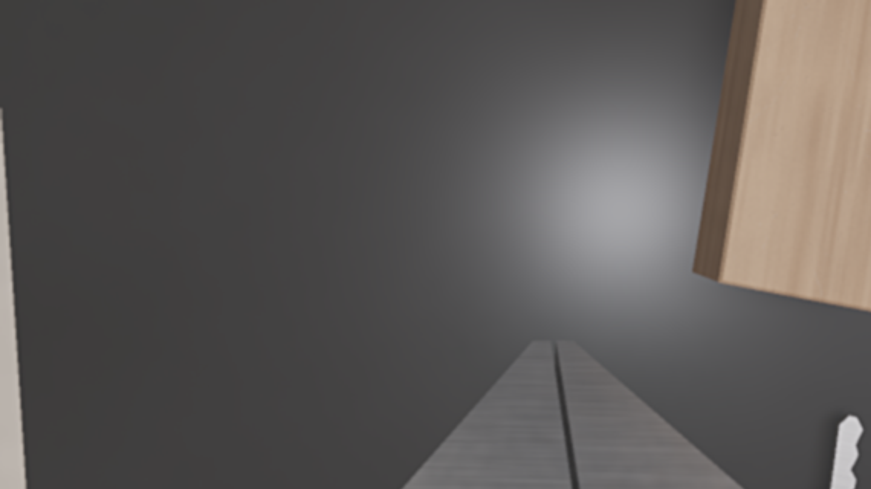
How far ahead of the fingertips is the block, measured along the gripper's pointing direction?
[1] 0.06 meters
[2] 0.48 meters
[3] 0.24 meters
[4] 0.12 meters
Answer:
[1] 0.06 meters
Measured only along the gripper's pointing direction, how far away from the fingertips is point (671, 324)?
[1] 0.12 meters
[2] 0.04 meters
[3] 0.22 meters
[4] 0.07 meters
Answer:
[4] 0.07 meters
For the fingers to point straight at the block, how much horizontal and vertical travel is needed?
[1] left: 0.08 meters, up: 0.04 meters
[2] right: 0.08 meters, up: 0.04 meters
[3] right: 0.08 meters, down: 0.04 meters
[4] left: 0.08 meters, down: 0.04 meters
Answer:
[2] right: 0.08 meters, up: 0.04 meters
Point (226, 237), left of the hand or right of it?
[1] left
[2] right
Answer:
[1] left
Quick check: fingertips to point (226, 237), along the approach axis, how far?
[1] 0.37 meters
[2] 0.10 meters
[3] 0.19 meters
[4] 0.05 meters
Answer:
[2] 0.10 meters
